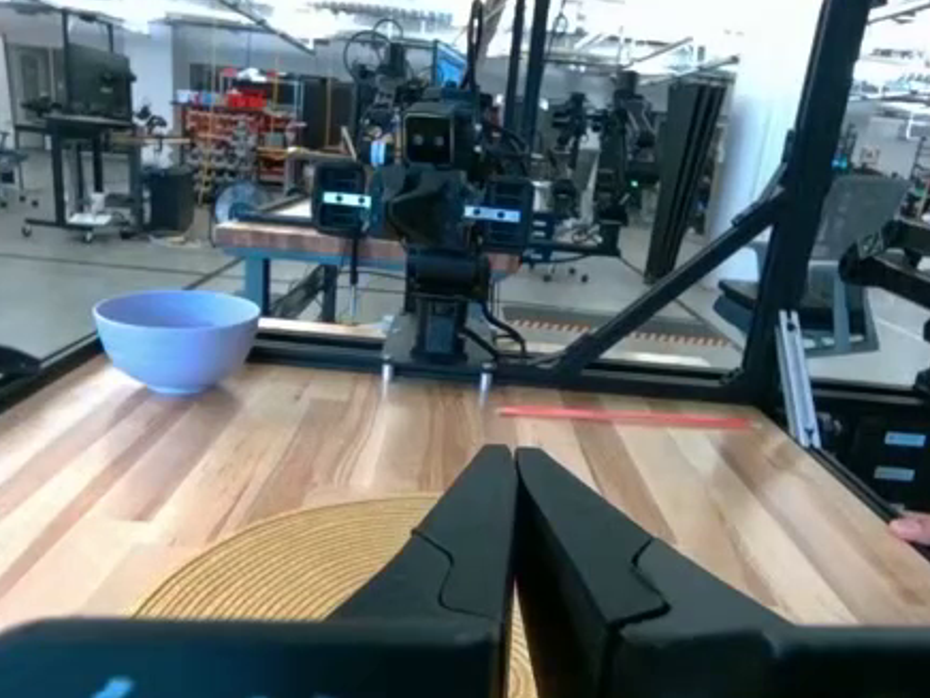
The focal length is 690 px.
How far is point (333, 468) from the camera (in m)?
0.56
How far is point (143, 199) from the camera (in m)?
5.21
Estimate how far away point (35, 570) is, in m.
0.41
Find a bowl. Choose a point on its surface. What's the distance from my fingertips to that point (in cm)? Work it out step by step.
Where the fingertips would meet: pixel (522, 486), depth ≈ 11.0 cm
Bowl: pixel (178, 334), depth ≈ 63.1 cm
Forward = object depth − fingertip depth = 63.1 − 11.0 = 52.1 cm
Right of the fingertips ≈ -26.7 cm
Down from the fingertips ≈ -4.8 cm
Total distance = √(forward² + right² + down²) = √(52.1² + (-26.7)² + (-4.8)²) = 58.7 cm
